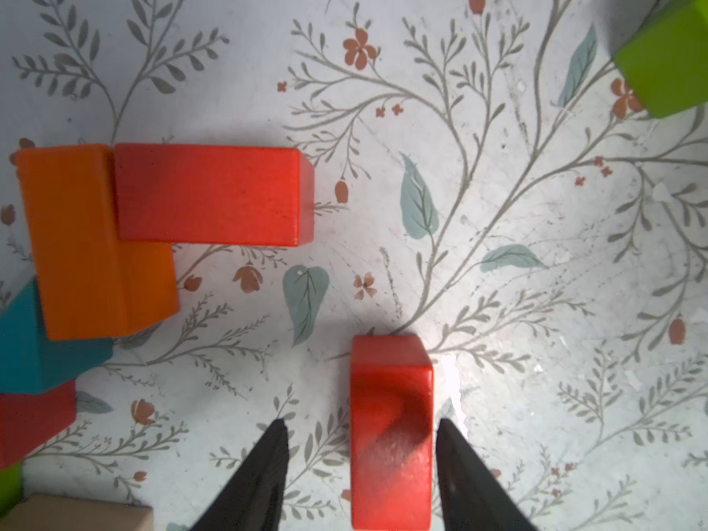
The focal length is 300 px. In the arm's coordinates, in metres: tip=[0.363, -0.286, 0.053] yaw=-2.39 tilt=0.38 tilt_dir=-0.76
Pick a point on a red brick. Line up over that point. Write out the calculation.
Red brick: pixel (389, 414)
Spot straight below the gripper: (360, 423)
Gap right in the picture: about 0.010 m
Gap up in the picture: about 0.003 m
Picture right, in the arm's axes = (cos(yaw), sin(yaw)) = (cos(-2.39), sin(-2.39)) = (-0.731, -0.683)
Picture up, in the arm's axes = (-sin(yaw), cos(yaw)) = (0.683, -0.731)
Move = gap right * picture right + gap up * picture up = 0.010 * (-0.731, -0.683) + 0.003 * (0.683, -0.731) = (-0.005, -0.009) m
Goal = tip + move = (0.363, -0.286) + (-0.005, -0.009) = (0.358, -0.295) m
Distance to move = sqrt((-0.005)^2 + (-0.009)^2) = 0.010 m
Lined up already (within 0.02 m)? 0.010 < 0.02, so yes
